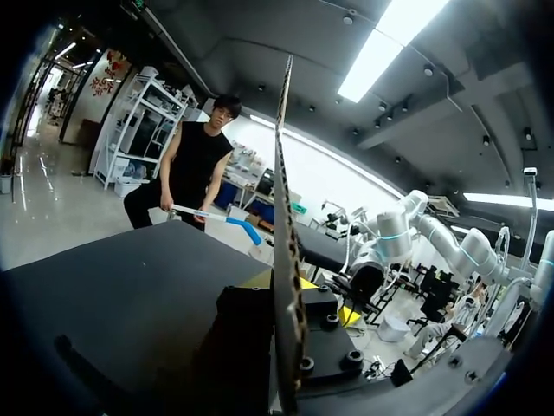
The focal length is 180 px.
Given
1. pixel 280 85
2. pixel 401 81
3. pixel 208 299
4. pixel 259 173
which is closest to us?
pixel 208 299

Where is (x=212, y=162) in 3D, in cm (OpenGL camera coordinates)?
(-48.0, 29.8, -124.6)

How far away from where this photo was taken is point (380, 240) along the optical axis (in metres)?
0.52

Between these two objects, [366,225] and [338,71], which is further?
[338,71]

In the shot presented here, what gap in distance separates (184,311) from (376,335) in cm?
236.6

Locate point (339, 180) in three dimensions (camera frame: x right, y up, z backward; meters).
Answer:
(1.747, 0.655, -5.004)

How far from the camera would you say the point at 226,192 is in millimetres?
4552

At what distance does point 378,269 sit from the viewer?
1.114ft

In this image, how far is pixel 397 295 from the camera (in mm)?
3776

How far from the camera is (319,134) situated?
14.658 ft

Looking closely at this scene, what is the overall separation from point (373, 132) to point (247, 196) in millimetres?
3392

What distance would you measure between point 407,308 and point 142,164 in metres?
6.36

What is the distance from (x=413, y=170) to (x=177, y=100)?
20.392 feet

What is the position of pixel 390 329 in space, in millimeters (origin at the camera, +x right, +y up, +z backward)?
(1336, -1503, -1479)

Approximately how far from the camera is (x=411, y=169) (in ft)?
14.43

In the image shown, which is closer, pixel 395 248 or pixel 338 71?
pixel 395 248

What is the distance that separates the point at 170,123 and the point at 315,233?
10.997 ft

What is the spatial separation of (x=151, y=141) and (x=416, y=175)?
6906mm

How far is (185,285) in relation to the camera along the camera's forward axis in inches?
14.24

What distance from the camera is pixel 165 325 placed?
22.3 centimetres

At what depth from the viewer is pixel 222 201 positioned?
4.55 metres

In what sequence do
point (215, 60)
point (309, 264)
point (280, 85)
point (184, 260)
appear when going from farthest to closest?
point (280, 85) > point (215, 60) > point (309, 264) > point (184, 260)

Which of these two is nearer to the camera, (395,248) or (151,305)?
(151,305)
